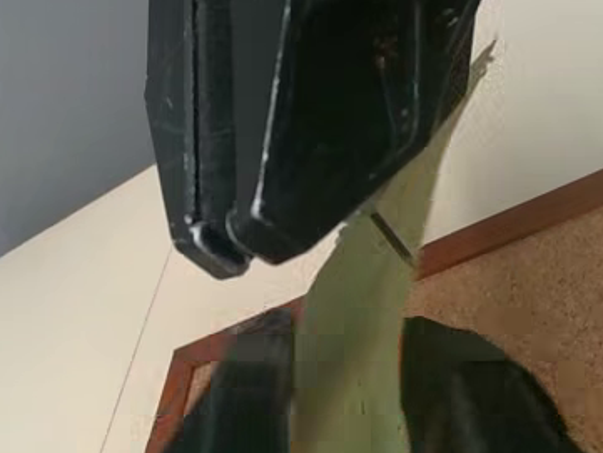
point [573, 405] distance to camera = 19.1 centimetres
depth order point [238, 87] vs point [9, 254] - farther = point [9, 254]
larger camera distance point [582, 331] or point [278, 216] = point [582, 331]
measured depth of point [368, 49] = 6.9 centimetres
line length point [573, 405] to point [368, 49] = 15.9 centimetres
